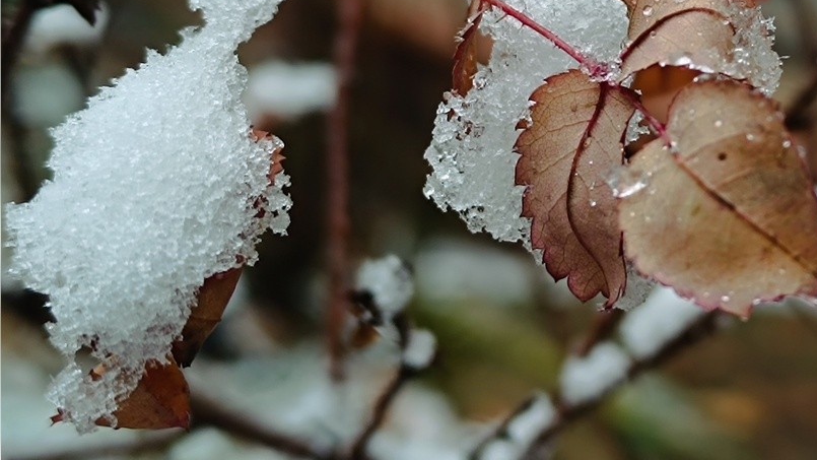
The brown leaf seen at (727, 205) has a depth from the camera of 15 centimeters.
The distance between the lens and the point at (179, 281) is 17 centimeters.
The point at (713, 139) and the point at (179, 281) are 6 centimeters apart.
